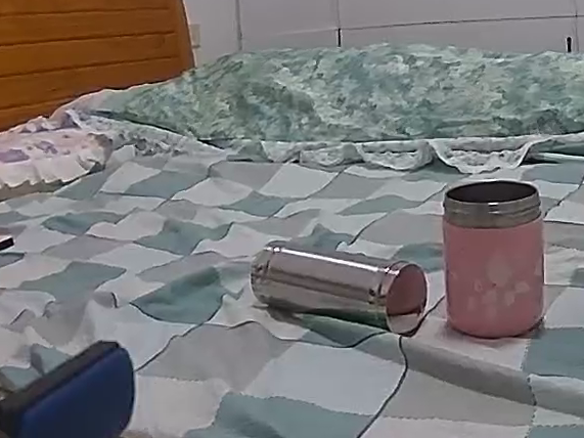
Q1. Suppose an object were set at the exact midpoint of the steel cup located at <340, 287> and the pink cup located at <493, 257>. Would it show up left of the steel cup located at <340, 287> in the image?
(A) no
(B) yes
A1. A

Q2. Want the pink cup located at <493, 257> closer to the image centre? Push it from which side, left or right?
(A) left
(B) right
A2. B

